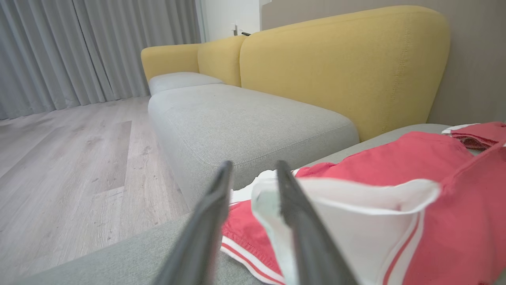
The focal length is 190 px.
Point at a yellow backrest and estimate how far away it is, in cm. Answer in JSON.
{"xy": [355, 63], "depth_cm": 64.5}
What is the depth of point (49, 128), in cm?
182.6
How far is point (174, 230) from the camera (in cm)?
23.7
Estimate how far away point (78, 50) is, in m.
2.447
